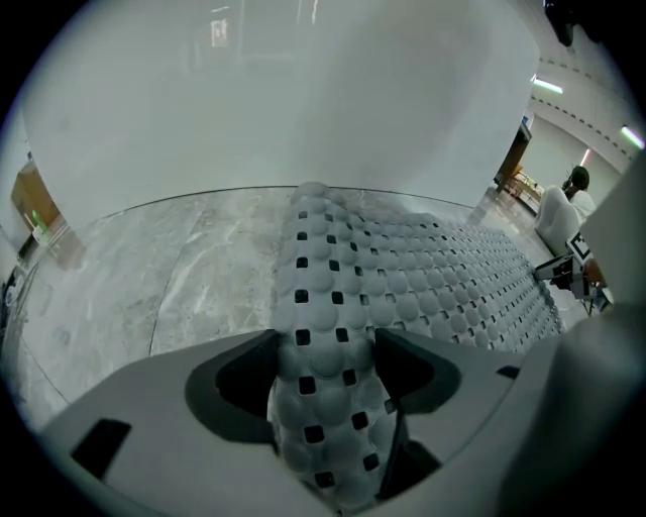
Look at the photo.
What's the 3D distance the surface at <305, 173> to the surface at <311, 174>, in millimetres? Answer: 11
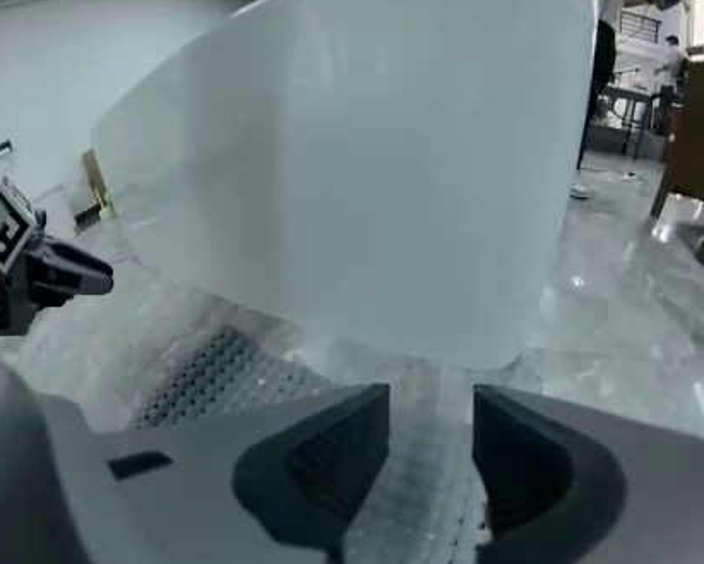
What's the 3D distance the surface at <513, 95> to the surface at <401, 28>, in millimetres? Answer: 138
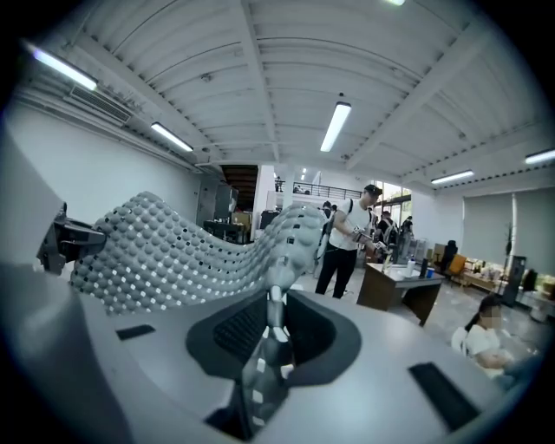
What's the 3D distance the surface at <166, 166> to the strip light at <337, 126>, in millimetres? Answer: 4247
